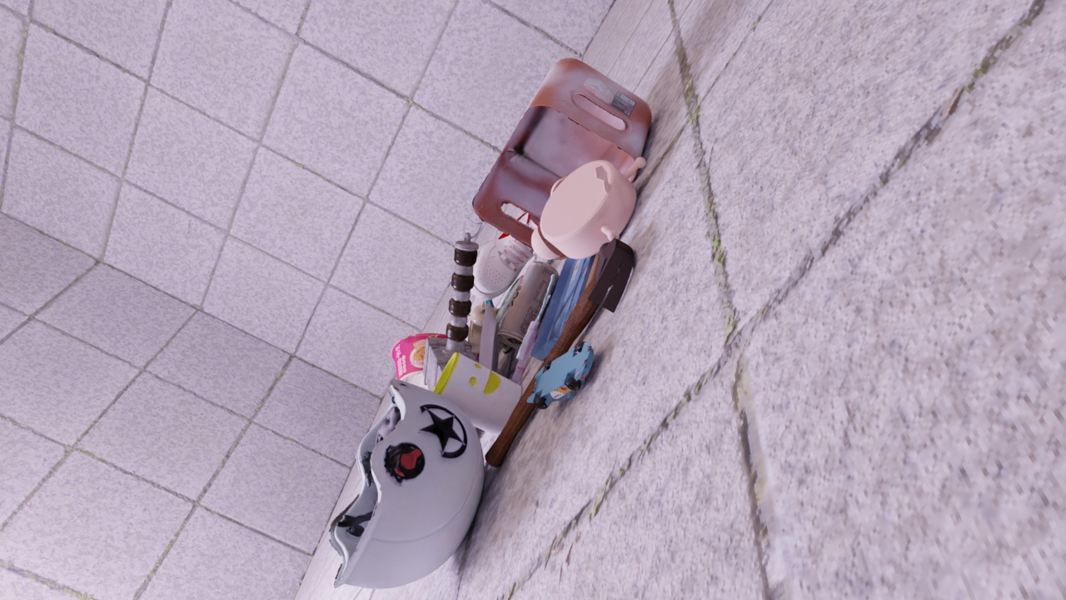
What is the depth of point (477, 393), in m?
1.04
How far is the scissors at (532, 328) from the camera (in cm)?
107.0
